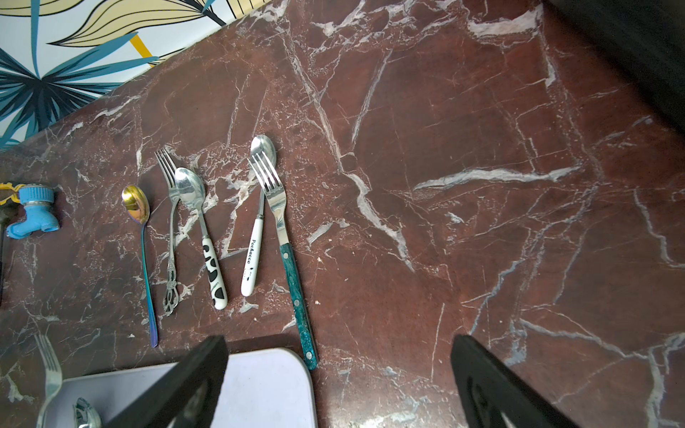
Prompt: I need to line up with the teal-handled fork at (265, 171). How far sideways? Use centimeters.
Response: 8.8 centimeters to the left

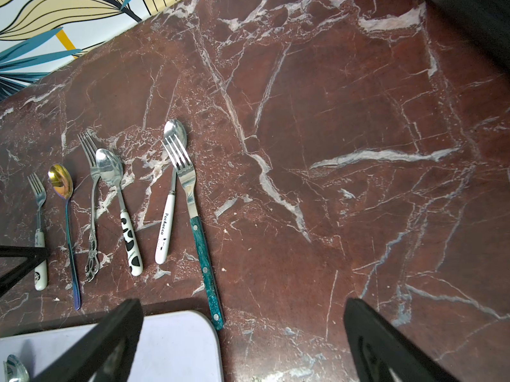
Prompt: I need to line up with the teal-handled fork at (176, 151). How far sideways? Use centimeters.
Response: 8.8 centimeters to the left

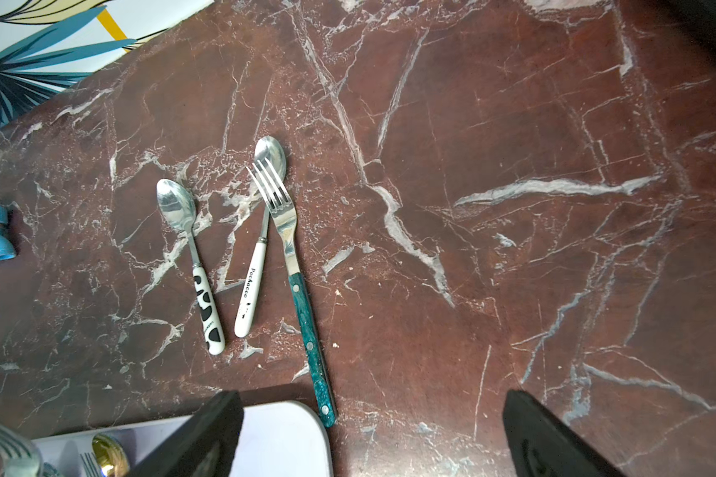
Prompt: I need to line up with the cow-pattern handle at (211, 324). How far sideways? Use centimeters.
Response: 14.7 centimeters to the left

